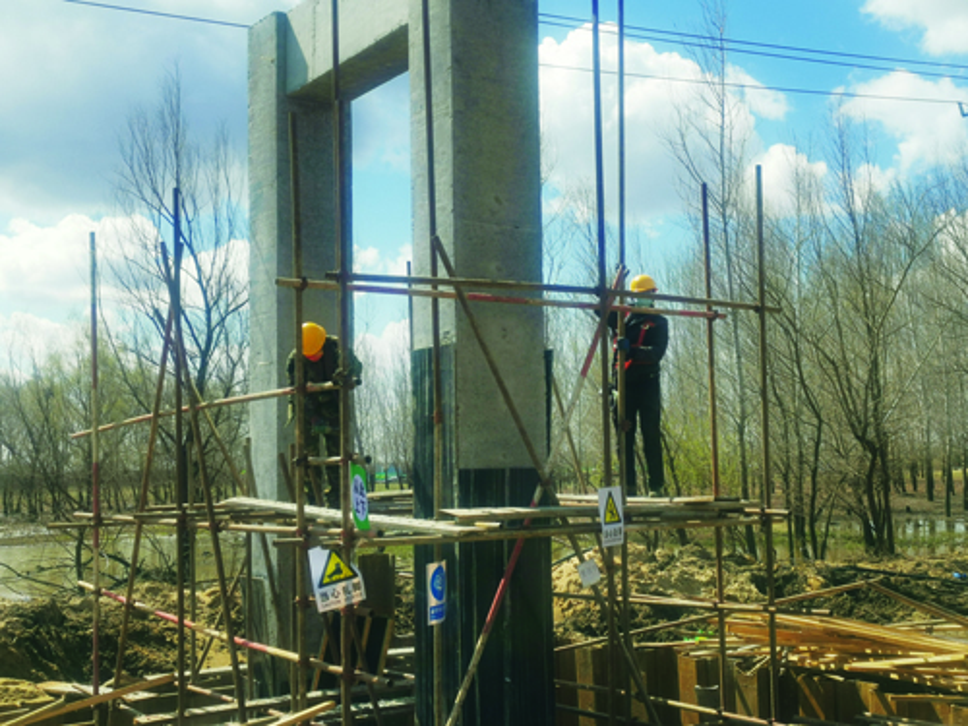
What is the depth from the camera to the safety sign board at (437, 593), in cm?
556.6
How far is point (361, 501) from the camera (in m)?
5.207
